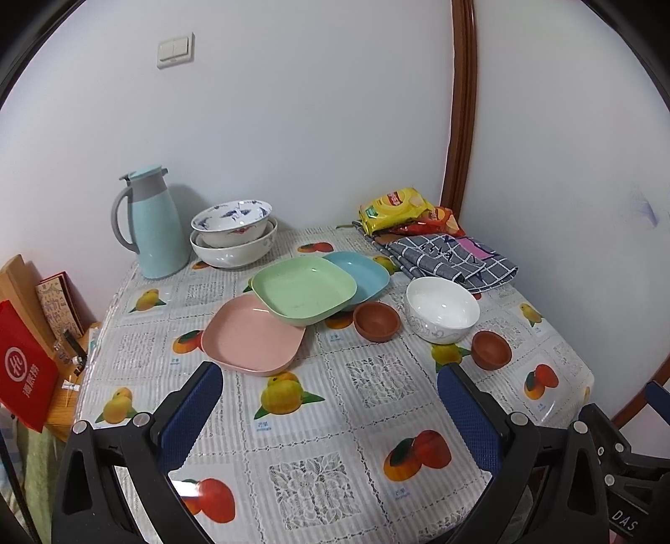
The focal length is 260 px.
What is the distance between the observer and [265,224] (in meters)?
0.505

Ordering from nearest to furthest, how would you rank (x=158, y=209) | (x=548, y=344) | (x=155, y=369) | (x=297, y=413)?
(x=297, y=413)
(x=155, y=369)
(x=548, y=344)
(x=158, y=209)

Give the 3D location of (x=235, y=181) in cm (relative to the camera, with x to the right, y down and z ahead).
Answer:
(-23.4, -27.1, 56.4)

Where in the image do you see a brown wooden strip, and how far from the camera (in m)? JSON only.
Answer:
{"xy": [463, 105], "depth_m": 0.563}

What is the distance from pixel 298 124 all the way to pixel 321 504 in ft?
2.335

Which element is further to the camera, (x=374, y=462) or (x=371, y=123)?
(x=371, y=123)

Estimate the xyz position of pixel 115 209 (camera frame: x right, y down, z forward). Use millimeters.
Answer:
(-414, -157, 347)

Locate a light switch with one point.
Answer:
[176,50]

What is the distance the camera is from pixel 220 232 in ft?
1.458

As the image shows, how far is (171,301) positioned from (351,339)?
1.118 feet

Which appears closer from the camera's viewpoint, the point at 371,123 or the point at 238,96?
the point at 238,96

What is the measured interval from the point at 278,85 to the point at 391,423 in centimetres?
69.5

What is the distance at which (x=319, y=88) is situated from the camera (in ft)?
1.603

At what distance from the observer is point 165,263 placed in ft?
1.561

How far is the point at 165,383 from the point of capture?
288 mm

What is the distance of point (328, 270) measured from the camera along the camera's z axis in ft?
1.410

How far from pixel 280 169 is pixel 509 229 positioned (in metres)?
0.652

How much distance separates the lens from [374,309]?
39.7 cm

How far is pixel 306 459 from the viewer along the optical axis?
0.231 metres
